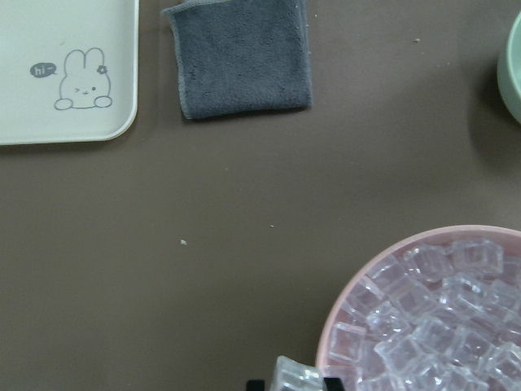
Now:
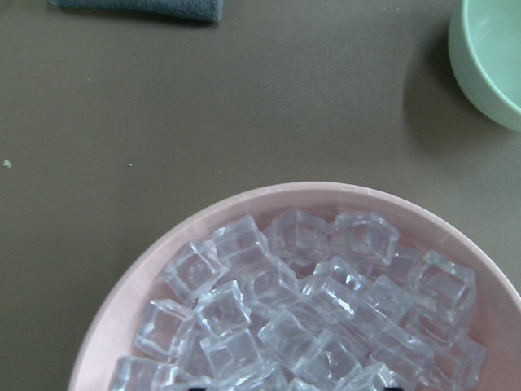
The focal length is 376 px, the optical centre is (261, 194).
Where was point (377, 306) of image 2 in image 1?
[498, 302]
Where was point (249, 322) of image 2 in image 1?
[405, 328]
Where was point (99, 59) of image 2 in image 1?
[230, 153]
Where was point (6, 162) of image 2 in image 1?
[182, 241]
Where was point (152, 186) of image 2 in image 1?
[291, 239]
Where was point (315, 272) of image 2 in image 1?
[444, 285]
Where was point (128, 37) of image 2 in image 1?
[247, 132]
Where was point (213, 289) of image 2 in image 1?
[376, 311]
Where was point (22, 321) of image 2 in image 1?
[219, 356]
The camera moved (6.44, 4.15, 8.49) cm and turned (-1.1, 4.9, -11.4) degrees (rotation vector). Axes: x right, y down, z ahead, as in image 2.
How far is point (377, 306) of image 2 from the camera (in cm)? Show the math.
Match in image 1: (498, 302)
Lens distortion: small
Corrected for the turn = (498, 302) rotated by (1.1, -4.9, 11.4) degrees = (431, 329)
Shift in x = 431 - 377 = 54 px
Pixels from centre = 431 - 261 = 170 px
Depth = (focal length * move right - pixels from centre * move ahead) / shift = (376 * 6.44 - 170 * 8.49) / 54 = (2421.44 - 1443.3) / 54 = 978.14 / 54 = 18.1 cm
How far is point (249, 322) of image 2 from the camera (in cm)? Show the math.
Match in image 1: (405, 328)
Lens distortion: small
Corrected for the turn = (405, 328) rotated by (1.1, -4.9, 11.4) degrees = (341, 339)
Shift in x = 341 - 249 = 92 px
Pixels from centre = 341 - 261 = 80 px
Depth = (focal length * move right - pixels from centre * move ahead) / shift = (376 * 6.44 - 80 * 8.49) / 92 = (2421.44 - 679.2) / 92 = 1742.24 / 92 = 18.9 cm
